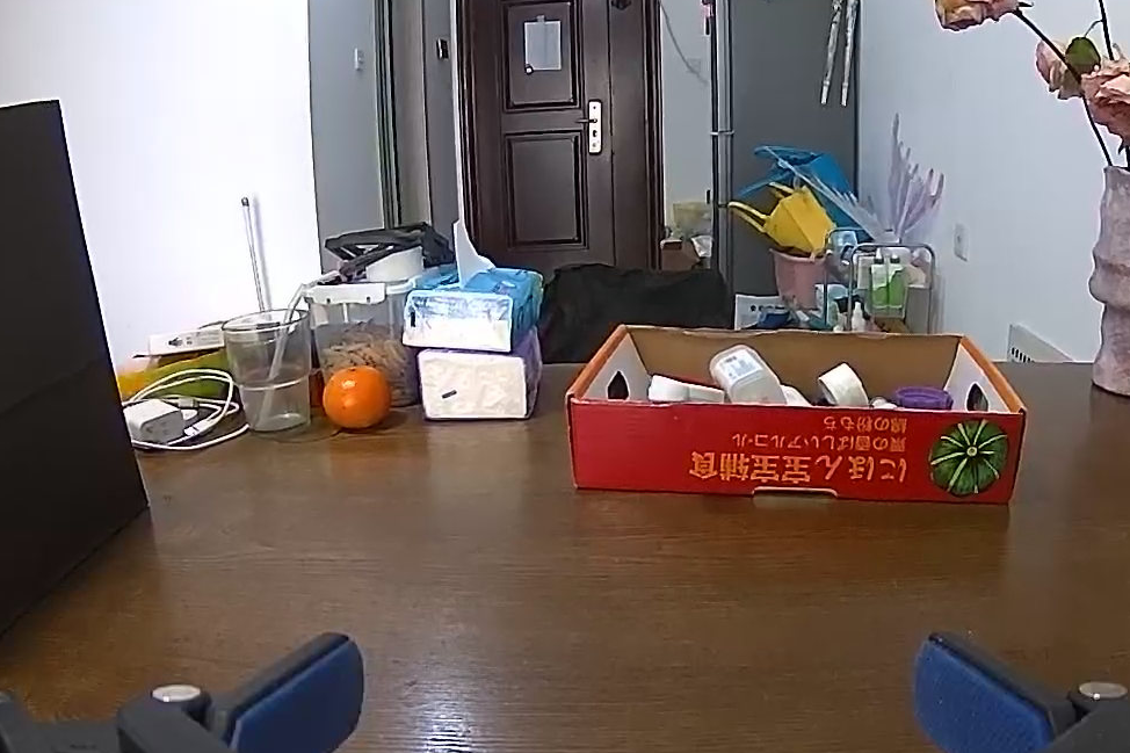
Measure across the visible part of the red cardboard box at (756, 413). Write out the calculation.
True span: about 33.1 cm
Endpoints: (565, 407), (1026, 422)
Apparent span = sqrt((1026 - 565)^2 + (422 - 407)^2) = 461 px
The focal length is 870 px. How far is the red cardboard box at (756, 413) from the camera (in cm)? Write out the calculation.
Distance = focal length * true span / apparent span = 870 * 33.1 / 461 = 62.5 cm
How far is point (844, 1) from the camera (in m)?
3.02
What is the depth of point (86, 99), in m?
2.68
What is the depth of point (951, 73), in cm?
210.6
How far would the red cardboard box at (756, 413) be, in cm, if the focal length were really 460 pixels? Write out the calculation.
Distance = focal length * true span / apparent span = 460 * 33.1 / 461 = 33.0 cm
